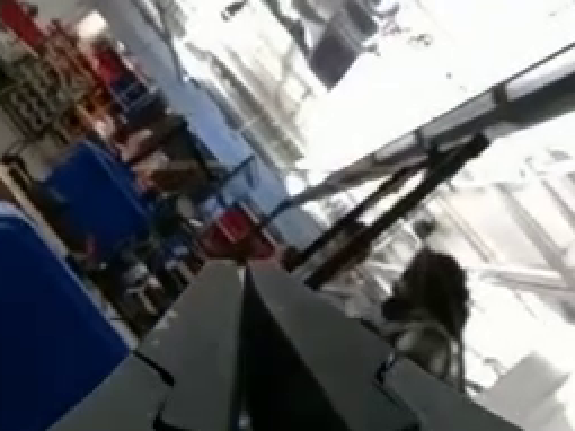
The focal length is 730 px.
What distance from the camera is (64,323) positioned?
675 millimetres

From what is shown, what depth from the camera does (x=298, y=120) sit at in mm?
6020

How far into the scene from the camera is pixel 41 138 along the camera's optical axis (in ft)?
19.17

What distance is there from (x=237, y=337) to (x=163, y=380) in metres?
0.01

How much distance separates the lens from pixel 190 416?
0.06 meters

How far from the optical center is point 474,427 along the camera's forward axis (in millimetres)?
64

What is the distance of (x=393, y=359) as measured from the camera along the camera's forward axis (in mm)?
76

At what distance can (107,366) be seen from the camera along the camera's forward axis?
0.68 meters

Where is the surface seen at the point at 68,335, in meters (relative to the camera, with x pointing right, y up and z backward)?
(-0.207, -0.113, -0.677)

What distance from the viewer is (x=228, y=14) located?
5790 millimetres

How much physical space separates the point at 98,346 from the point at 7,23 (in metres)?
5.75

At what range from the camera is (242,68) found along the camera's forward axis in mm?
5937

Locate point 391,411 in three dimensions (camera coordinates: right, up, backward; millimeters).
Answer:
(9, -17, -66)

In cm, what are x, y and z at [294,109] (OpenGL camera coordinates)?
(3.8, 86.9, -600.3)
